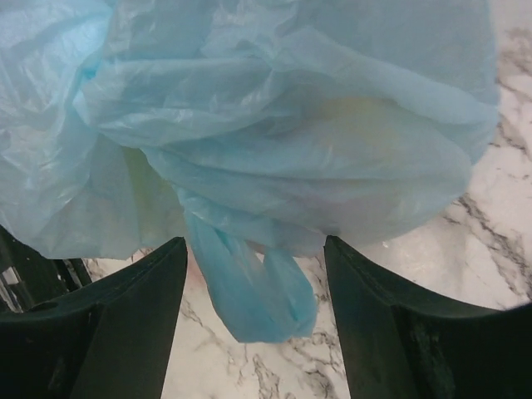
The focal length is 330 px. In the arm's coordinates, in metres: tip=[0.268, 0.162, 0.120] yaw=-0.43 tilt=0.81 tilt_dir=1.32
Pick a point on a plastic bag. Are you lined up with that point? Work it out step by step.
Plastic bag: at (233, 125)
Spot straight below the gripper: (254, 244)
Offset right in the picture ≈ 0.005 m (as if seen from straight overhead; perspective puts the point's pixel left of the landing spot)
Offset up in the picture ≈ 0.046 m
Picture right, in the arm's axes = (cos(yaw), sin(yaw)) = (cos(-0.43), sin(-0.43)) = (0.909, -0.417)
Picture up, in the arm's axes = (-sin(yaw), cos(yaw)) = (0.417, 0.909)
Move = offset right × picture right + offset up × picture up = 0.005 × (0.909, -0.417) + 0.046 × (0.417, 0.909) = (0.024, 0.040) m
New position = tip + move = (0.268, 0.162) + (0.024, 0.040) = (0.292, 0.202) m
Distance to move = √(0.024² + 0.040²) = 0.047 m
Lined up (within 0.02 m)? 0.047 ≥ 0.02, so no
